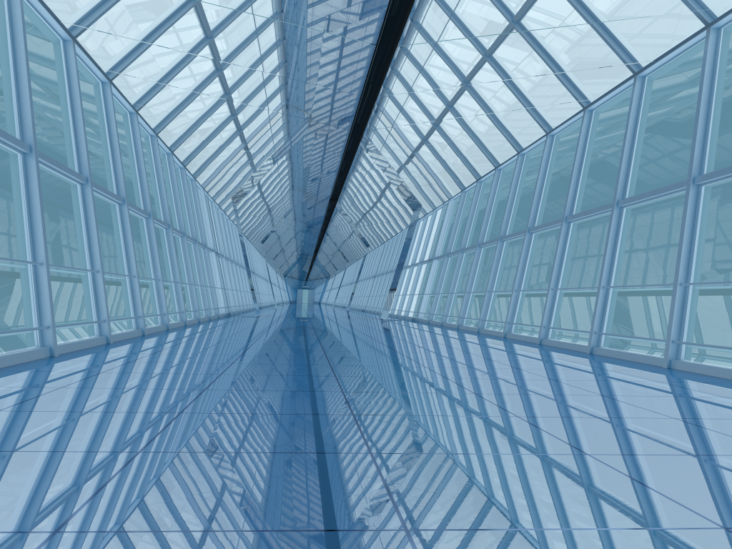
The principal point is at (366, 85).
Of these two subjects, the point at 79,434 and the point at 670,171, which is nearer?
the point at 79,434

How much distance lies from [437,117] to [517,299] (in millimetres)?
4792

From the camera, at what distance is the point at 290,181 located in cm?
1722

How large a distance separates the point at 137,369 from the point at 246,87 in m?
5.17

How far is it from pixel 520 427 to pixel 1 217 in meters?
30.8

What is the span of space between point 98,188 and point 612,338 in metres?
28.7

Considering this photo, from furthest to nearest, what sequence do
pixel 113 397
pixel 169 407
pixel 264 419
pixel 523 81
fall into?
pixel 523 81
pixel 113 397
pixel 169 407
pixel 264 419

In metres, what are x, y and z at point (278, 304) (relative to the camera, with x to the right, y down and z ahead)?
(-8.37, 20.86, 57.85)

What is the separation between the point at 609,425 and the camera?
3.50 meters

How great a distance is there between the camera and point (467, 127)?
12206 mm

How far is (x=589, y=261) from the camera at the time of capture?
102 ft

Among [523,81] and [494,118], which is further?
[494,118]

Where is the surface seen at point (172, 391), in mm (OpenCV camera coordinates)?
(-1377, 2175, 4310)

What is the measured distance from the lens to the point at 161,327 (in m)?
11.6

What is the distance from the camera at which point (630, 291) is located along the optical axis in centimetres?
3197

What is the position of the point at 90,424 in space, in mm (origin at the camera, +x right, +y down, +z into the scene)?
(-1436, 1763, 3153)

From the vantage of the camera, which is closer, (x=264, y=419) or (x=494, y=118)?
(x=264, y=419)

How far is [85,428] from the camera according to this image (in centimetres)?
305

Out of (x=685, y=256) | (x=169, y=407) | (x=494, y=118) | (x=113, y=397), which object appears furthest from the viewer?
(x=494, y=118)

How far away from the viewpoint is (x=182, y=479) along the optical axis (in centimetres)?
225

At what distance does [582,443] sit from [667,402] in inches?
74.9

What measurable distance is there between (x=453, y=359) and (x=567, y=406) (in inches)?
137

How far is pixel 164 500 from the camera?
6.62 feet
